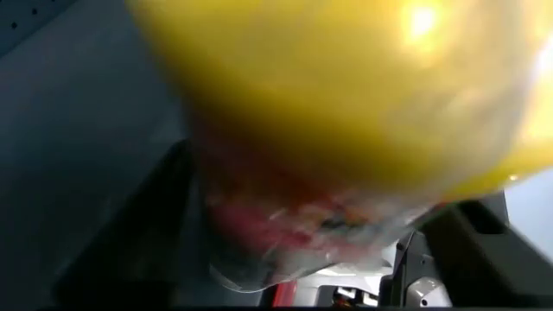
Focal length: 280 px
Seen from the camera, the point at (37,234) lies at a depth of 19.1 cm.
A straight line from the point at (15,156) to the point at (23,252) would be 7.6 cm long.
The picture puts the point at (61,242) at a depth of 19.2 cm.
Relative to the camera, the point at (80,187) sits at a depth of 21.1 cm.
Comparing the point at (23,252) and the point at (15,156), the more distant object is the point at (15,156).
The camera is separated from the point at (88,54) by 27.2 cm.
